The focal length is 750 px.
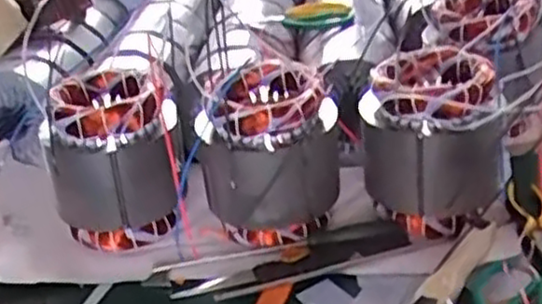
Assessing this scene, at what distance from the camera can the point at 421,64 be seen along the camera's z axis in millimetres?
843

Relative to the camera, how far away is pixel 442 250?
804 mm

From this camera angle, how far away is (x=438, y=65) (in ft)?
2.758

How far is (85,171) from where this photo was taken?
0.804 m

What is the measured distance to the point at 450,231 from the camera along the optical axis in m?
0.820

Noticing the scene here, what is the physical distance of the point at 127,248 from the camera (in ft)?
2.854

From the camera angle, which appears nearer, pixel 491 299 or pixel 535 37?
pixel 491 299

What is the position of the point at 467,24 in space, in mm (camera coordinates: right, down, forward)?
(244, -158, 926)

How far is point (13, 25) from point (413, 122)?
0.607 metres

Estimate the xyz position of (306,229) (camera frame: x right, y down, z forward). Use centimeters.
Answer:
(3.9, 8.6, 82.2)

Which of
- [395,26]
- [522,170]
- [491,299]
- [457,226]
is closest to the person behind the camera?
[491,299]

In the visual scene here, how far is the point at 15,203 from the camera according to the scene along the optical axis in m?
0.934

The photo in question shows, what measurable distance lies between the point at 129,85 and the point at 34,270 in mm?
233

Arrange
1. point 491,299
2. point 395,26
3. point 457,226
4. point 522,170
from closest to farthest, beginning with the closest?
point 491,299 → point 457,226 → point 522,170 → point 395,26

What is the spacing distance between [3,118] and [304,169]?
1.587 feet

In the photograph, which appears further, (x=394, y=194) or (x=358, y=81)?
(x=358, y=81)

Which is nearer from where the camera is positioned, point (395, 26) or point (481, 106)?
point (481, 106)

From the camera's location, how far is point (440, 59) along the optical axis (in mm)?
837

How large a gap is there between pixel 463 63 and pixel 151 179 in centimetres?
36.7

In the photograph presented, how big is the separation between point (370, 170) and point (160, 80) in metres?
0.257

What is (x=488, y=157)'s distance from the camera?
0.759m

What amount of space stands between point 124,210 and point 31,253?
0.450 ft

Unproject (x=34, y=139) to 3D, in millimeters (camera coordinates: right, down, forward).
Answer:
(-317, -17, 1002)
